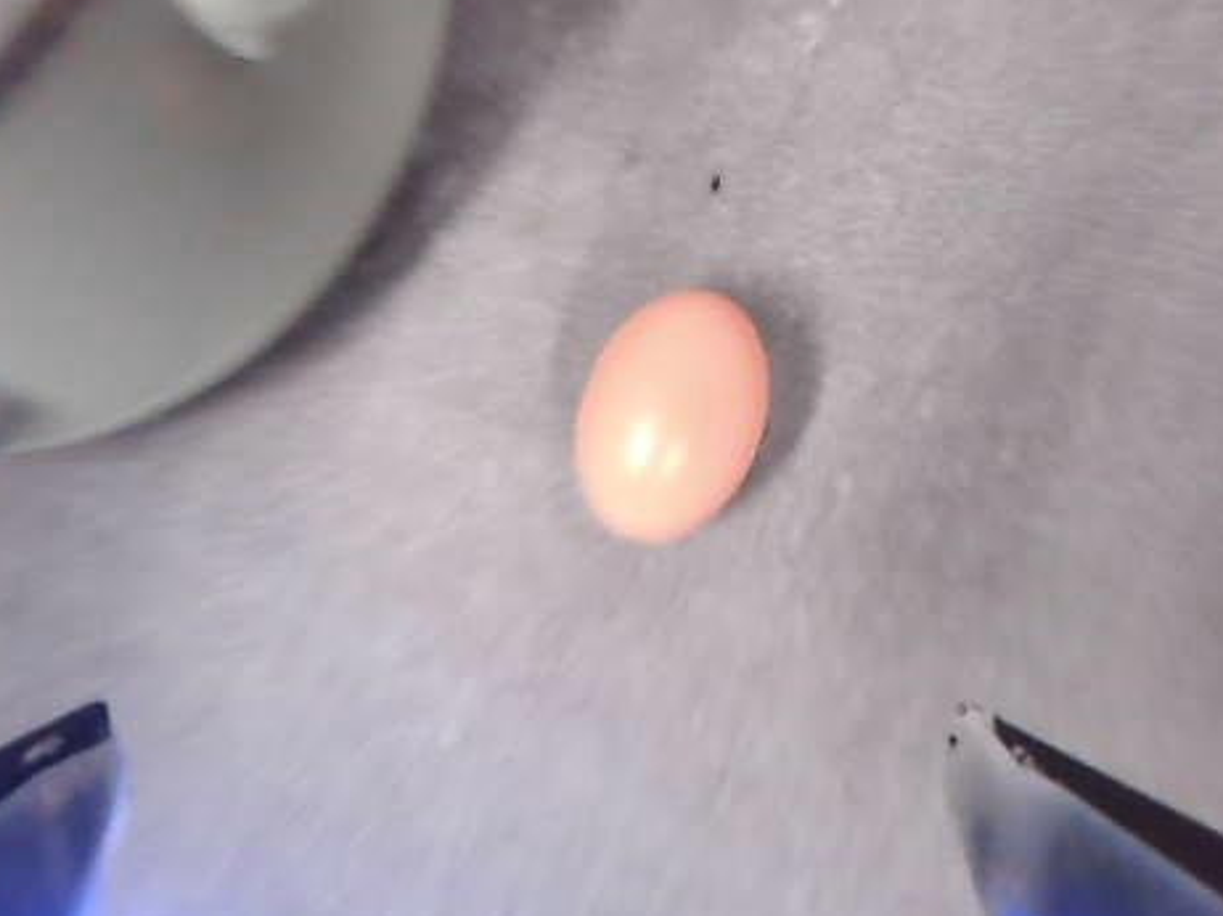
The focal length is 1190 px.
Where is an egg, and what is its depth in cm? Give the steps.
Pixel: (676, 416)
Opposite edges: (632, 538), (714, 291)
Apparent size = √((714 - 632)² + (538 - 291)²) = 260 px
Real size ≈ 6.1 cm
Depth = focal length × real size / apparent size = 1190 × 6.1 / 260 = 27.9 cm
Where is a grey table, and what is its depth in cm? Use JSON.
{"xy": [1049, 244], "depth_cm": 28.8}
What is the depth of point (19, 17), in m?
0.203
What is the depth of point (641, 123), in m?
0.321
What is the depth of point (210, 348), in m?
0.295
